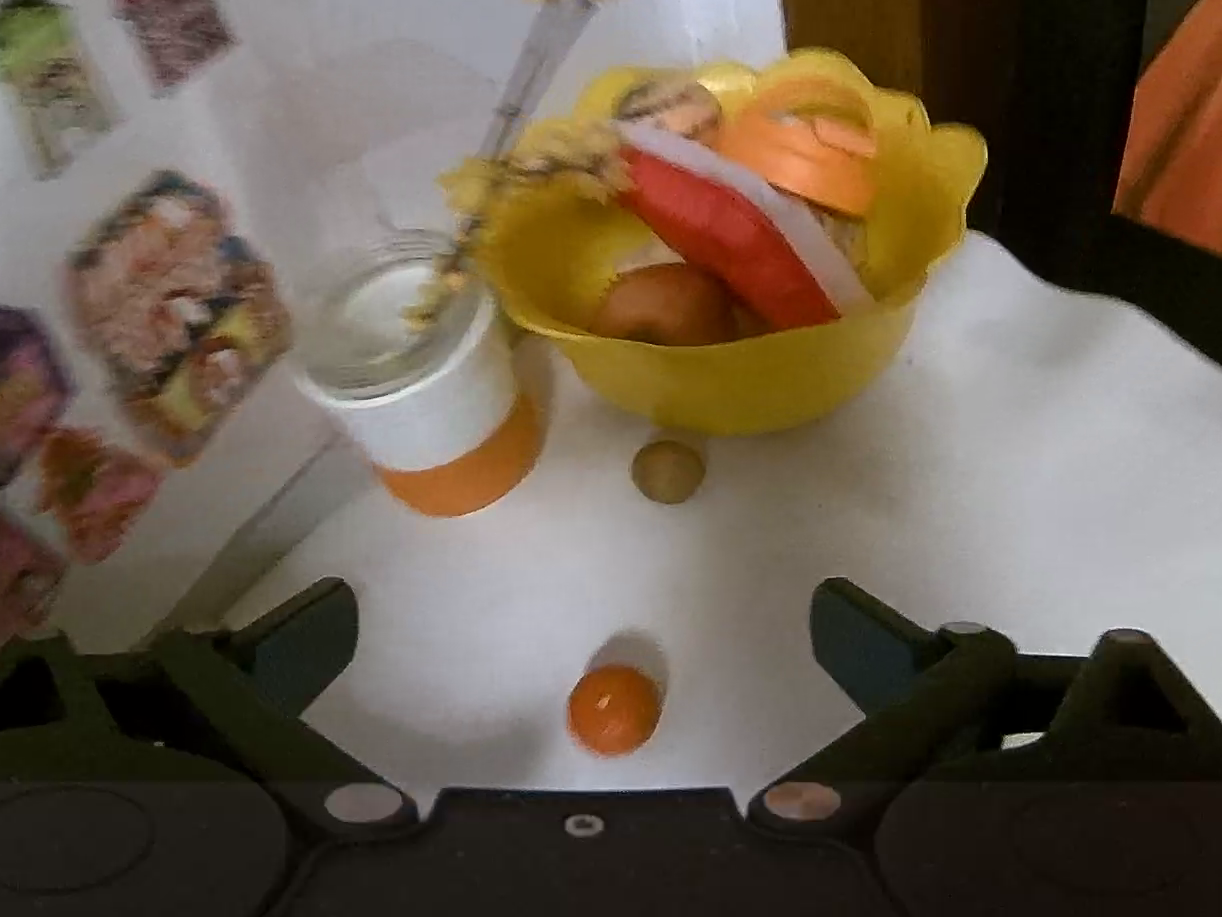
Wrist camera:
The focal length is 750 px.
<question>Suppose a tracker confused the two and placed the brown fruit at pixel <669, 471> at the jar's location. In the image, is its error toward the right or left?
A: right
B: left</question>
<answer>B</answer>
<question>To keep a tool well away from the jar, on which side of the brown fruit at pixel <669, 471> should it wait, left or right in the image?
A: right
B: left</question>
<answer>A</answer>
